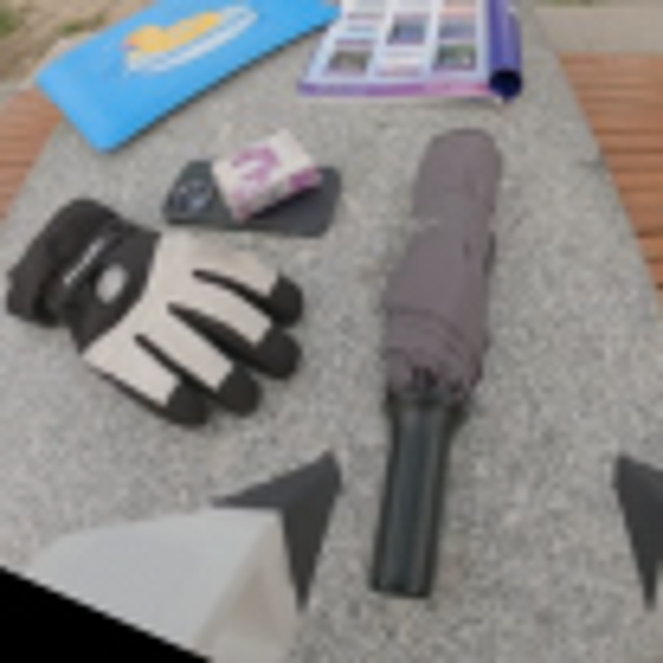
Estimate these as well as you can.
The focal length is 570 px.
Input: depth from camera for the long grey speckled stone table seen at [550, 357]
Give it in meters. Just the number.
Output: 0.351
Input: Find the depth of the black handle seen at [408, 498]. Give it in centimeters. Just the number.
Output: 28.3
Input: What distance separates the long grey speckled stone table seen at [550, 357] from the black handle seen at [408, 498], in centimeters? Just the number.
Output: 14.2
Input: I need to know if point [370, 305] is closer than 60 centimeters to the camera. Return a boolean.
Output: True
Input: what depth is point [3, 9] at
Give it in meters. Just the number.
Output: 2.592
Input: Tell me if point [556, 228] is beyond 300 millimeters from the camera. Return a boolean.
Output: True
